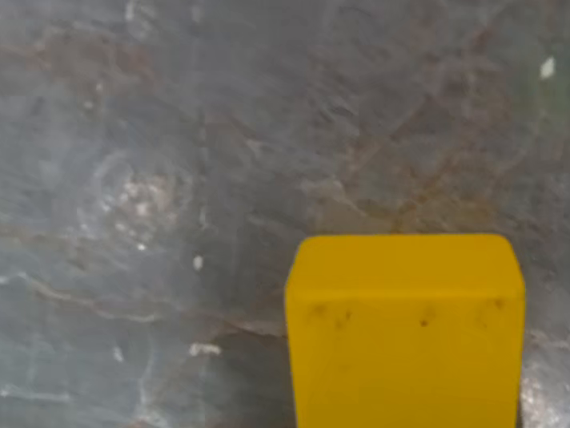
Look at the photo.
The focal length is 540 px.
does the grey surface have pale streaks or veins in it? Yes, there are pale streaks running across it.
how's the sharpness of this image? Soft, a bit blurry
What distance separates the spot at x=362, y=159 from the camera? No need to be exact. Tell me briefly. Approximately 7 centimetres.
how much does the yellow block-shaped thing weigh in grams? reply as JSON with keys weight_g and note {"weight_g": null, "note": "can't tell weight from a photo"}
I'd like the distance from the camera to the yellow bar @ x=403, y=371. No need to be exact. Tell me briefly. About 6 centimetres.
depth from camera for the spot at x=535, y=50
No need to be exact. Tell me briefly. Somewhere near 6 centimetres.
At what distance from the camera does the spot at x=252, y=41 appear? No need to be exact. Tell me briefly. 7 centimetres, roughly.
